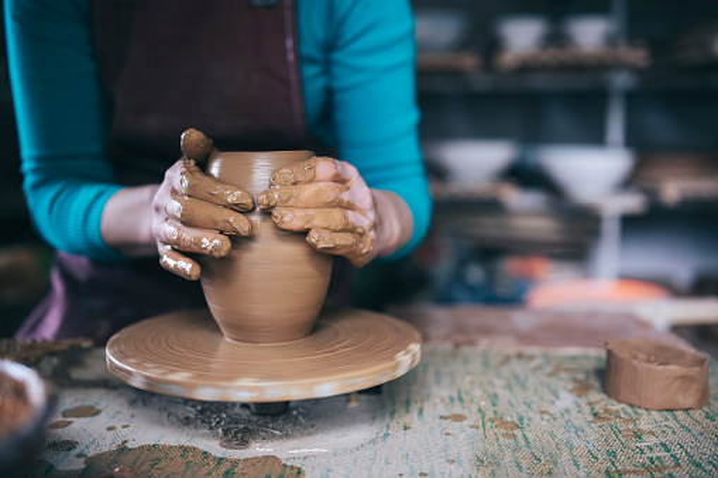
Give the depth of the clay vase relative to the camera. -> 0.833 m
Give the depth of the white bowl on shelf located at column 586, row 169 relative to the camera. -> 1.913 m
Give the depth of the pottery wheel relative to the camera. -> 0.795 m
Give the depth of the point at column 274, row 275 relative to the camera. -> 0.839 m
